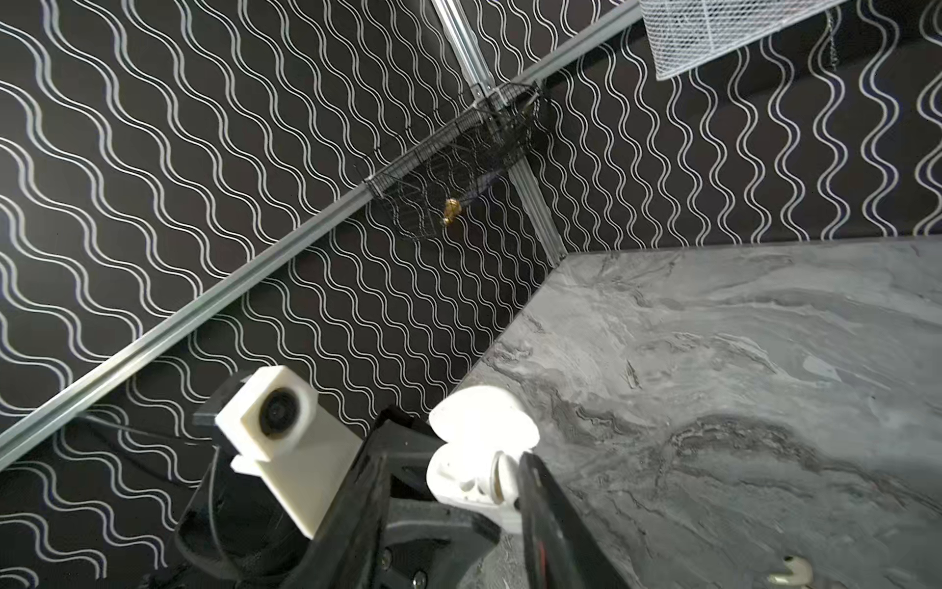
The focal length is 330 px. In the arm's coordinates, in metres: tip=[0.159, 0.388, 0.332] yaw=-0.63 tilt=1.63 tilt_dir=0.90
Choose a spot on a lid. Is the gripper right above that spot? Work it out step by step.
Lid: pixel (482, 415)
Going straight down, the gripper lands: below the picture
Error right in the picture ~ 0.005 m
Error up in the picture ~ 0.034 m
Picture right, in the arm's axes = (cos(yaw), sin(yaw)) = (cos(-0.63), sin(-0.63)) = (0.808, -0.589)
Picture up, in the arm's axes = (-sin(yaw), cos(yaw)) = (0.589, 0.808)
Move = error right * picture right + error up * picture up = 0.005 * (0.808, -0.589) + 0.034 * (0.589, 0.808) = (0.024, 0.025) m
Goal = tip + move = (0.159, 0.388) + (0.024, 0.025) = (0.183, 0.413) m
Distance to move = sqrt(0.024**2 + 0.025**2) = 0.035 m
Lined up (within 0.02 m)? 0.035 >= 0.02, so no
